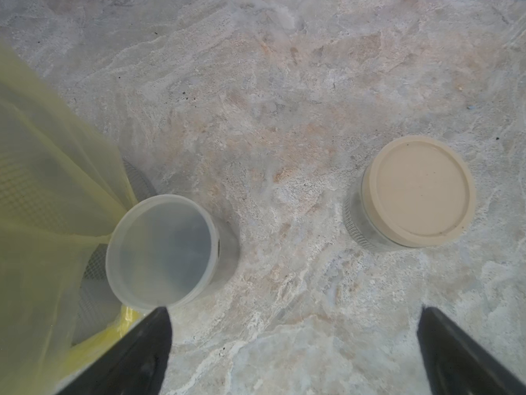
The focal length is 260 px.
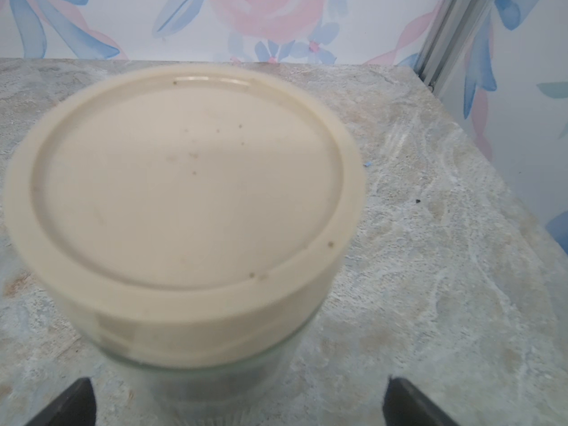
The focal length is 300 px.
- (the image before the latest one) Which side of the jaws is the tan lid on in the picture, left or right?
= right
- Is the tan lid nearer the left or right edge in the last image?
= left
